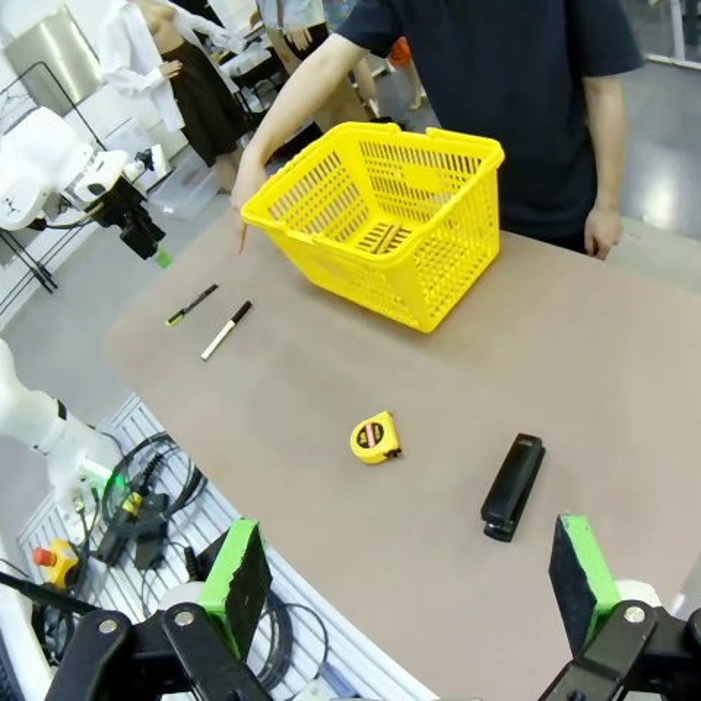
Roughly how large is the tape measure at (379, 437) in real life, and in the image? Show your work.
Real size ~ 5.7 cm
Opposite edges: (352, 449), (394, 431)
Size in the image = sqrt((394 - 352)**2 + (449 - 431)**2) = 46 px
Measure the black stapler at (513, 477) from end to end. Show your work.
Real size ~ 12.0 cm
Opposite edges: (492, 536), (530, 435)
Size in the image = sqrt((530 - 492)**2 + (536 - 435)**2) = 108 px
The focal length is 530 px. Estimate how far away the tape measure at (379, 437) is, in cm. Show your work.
Depth = focal length * real size / size in the image = 530 * 5.7 / 46 = 65.7 cm
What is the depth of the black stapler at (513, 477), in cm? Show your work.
Depth = focal length * real size / size in the image = 530 * 12.0 / 108 = 58.9 cm
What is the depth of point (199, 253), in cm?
114.1
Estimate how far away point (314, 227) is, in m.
0.879
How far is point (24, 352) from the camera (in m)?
3.099
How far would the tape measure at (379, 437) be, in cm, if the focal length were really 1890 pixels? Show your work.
Depth = focal length * real size / size in the image = 1890 * 5.7 / 46 = 234.2 cm
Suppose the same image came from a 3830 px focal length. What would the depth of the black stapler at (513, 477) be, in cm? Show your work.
Depth = focal length * real size / size in the image = 3830 * 12.0 / 108 = 425.6 cm
